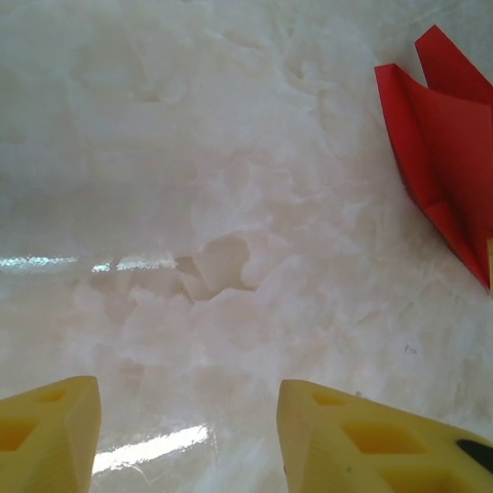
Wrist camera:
how far do the fingers have to go forward to get to the paper plane at (x=455, y=144)
Round it.
Answer:
7 in
The paper plane at (x=455, y=144) is the target. How far do I shift sideways and vertically to align? Round it.
Answer:
6 in to the right; 1 in up
